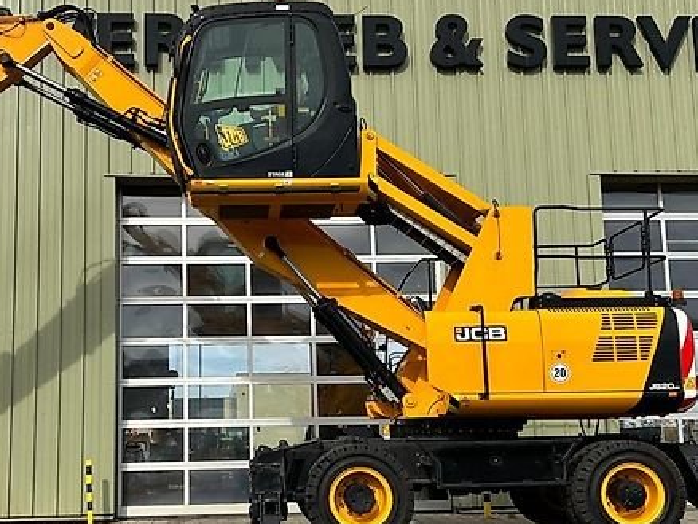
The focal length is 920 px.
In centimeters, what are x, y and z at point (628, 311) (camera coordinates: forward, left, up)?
(902, -262, -48)

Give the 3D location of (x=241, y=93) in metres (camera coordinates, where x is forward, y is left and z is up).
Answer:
(8.26, 0.97, 1.51)

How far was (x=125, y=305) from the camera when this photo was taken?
1298 centimetres

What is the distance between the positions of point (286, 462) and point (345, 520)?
80cm

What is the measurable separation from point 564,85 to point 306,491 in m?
8.49

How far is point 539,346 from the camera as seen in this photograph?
8.76 meters

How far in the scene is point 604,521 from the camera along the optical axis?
8.66 metres

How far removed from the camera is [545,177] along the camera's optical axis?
1402 centimetres

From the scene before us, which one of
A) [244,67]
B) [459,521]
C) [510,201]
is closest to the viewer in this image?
[244,67]

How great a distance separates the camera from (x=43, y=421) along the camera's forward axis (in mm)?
12124

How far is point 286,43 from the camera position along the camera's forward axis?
839 cm

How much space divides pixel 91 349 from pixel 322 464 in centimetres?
521

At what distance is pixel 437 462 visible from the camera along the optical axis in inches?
346

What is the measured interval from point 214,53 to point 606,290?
4.45 m

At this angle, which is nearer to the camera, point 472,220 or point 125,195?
point 472,220

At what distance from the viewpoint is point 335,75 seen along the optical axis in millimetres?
8397

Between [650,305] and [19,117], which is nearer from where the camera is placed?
[650,305]

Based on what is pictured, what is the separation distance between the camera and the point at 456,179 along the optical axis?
13809 mm

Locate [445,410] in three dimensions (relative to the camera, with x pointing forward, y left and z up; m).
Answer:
(8.75, -0.90, -1.40)

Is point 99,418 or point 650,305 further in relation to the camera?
point 99,418

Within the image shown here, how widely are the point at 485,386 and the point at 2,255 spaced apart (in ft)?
23.9

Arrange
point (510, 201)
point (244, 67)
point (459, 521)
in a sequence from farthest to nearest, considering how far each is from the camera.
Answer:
point (510, 201) → point (459, 521) → point (244, 67)

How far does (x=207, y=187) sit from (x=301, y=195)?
33.4 inches
